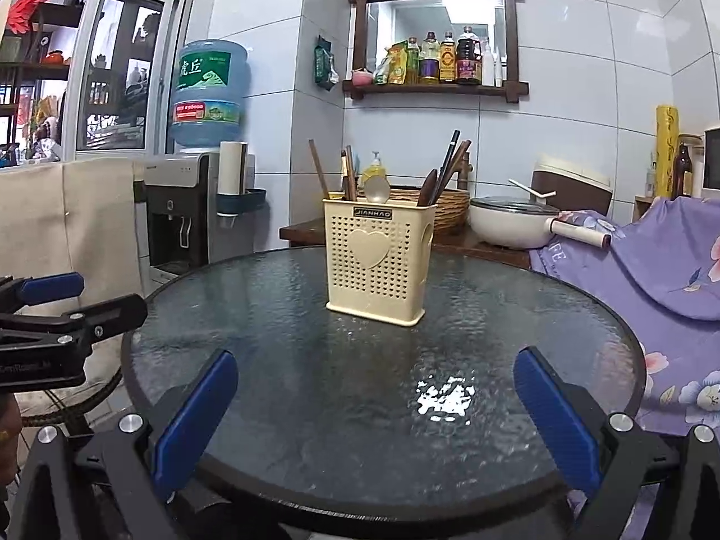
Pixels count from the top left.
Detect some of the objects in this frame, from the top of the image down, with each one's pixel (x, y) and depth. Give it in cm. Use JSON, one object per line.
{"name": "dark sauce bottle", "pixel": [468, 58], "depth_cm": 114.6}
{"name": "blue water jug", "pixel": [209, 94], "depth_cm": 97.7}
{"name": "paper towel roll", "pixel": [232, 154], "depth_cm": 97.5}
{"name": "woven basket", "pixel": [452, 206], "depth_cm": 104.8}
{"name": "white cooking pot", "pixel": [505, 222], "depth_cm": 90.4}
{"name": "beige plastic utensil holder", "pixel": [378, 255], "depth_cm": 44.2}

